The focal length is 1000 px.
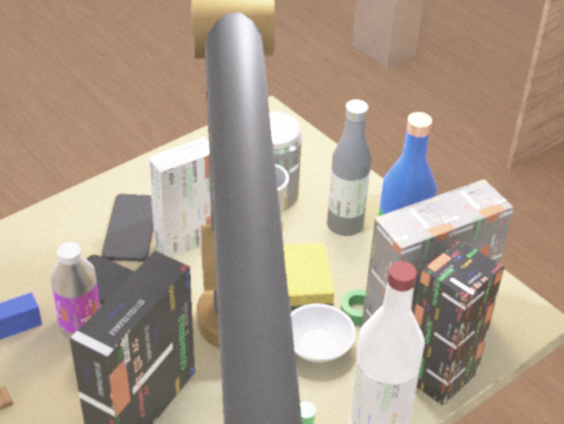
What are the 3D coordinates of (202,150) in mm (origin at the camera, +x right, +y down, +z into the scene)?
(-116, -88, 1447)

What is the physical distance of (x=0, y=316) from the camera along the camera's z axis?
1382 mm

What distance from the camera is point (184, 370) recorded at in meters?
1.33

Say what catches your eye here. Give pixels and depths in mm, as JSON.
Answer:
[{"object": "bowl", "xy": [321, 332], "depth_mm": 1427}, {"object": "box", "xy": [455, 318], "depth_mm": 1234}, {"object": "bottle", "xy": [387, 370], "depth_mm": 1164}]

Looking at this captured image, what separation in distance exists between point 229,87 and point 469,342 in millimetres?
471

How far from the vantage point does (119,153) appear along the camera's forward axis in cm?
272.4

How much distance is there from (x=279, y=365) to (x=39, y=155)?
197.5cm

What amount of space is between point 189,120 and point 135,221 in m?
1.29

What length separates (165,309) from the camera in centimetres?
121.2

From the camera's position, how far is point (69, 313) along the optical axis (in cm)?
136.7

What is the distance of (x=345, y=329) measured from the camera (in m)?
1.41

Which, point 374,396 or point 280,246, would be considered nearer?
point 280,246

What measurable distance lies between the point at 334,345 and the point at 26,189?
1.43 metres

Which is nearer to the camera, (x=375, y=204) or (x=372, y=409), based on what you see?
(x=372, y=409)

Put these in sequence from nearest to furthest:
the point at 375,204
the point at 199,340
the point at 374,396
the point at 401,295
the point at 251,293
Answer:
1. the point at 251,293
2. the point at 401,295
3. the point at 374,396
4. the point at 199,340
5. the point at 375,204

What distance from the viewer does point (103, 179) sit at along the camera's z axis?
166.5cm

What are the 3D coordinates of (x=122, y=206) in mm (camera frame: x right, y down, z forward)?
(-257, -9, 1605)

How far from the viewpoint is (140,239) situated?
155.0cm
